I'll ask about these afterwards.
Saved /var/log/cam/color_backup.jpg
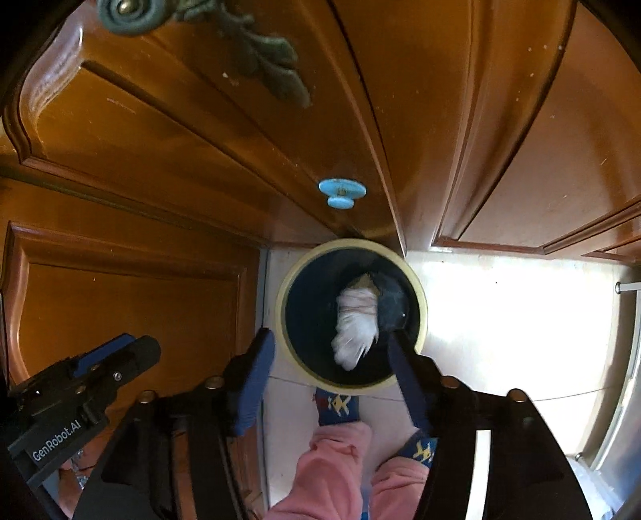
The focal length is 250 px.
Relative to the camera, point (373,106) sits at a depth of 121 millimetres.
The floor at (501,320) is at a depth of 487 millimetres.
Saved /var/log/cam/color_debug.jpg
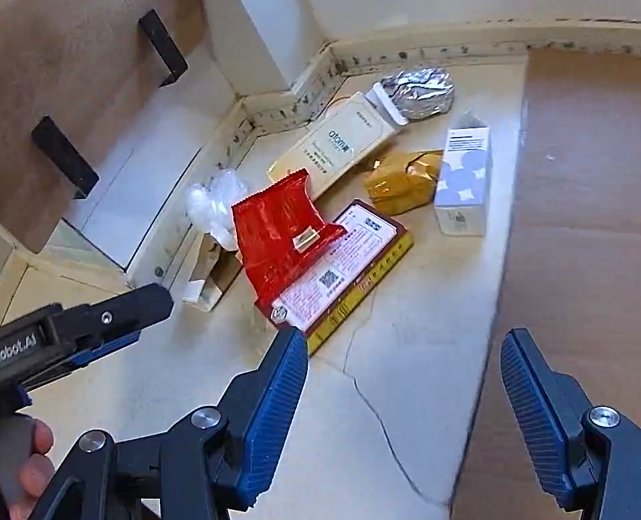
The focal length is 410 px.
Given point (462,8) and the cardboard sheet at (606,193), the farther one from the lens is point (462,8).
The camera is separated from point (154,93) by 422 millimetres.
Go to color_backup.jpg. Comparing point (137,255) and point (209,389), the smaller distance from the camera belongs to point (209,389).
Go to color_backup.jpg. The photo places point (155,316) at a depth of 389 millimetres.
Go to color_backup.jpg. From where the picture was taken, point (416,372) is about 88 millimetres away.
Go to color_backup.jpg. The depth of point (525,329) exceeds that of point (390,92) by 357 millimetres.
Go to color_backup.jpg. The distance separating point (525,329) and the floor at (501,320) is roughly 83 millimetres.
